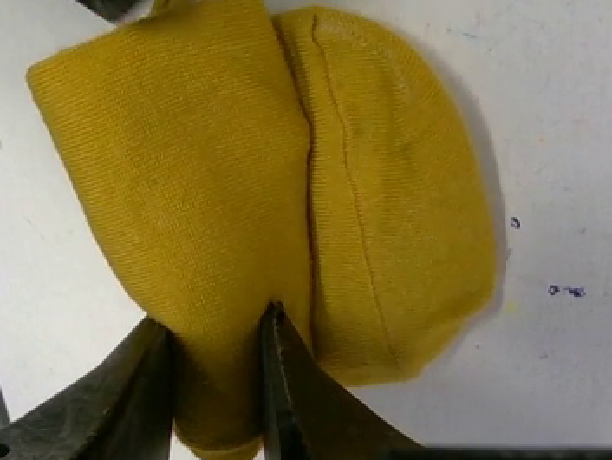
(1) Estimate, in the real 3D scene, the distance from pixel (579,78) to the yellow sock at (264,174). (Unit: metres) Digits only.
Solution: 0.056
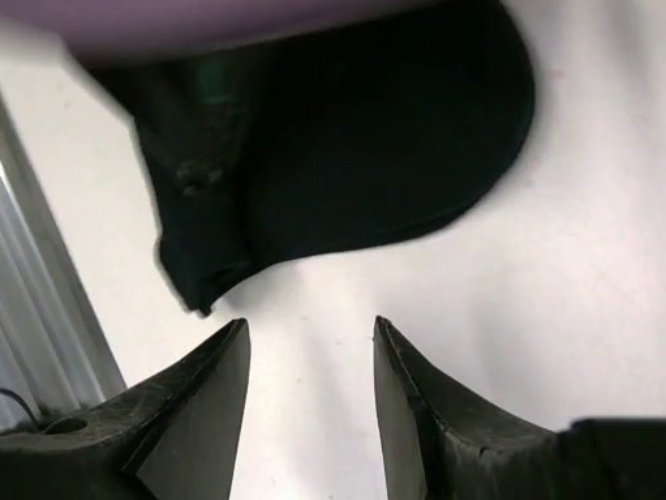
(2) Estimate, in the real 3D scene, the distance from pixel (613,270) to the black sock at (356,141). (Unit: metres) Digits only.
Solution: 0.111
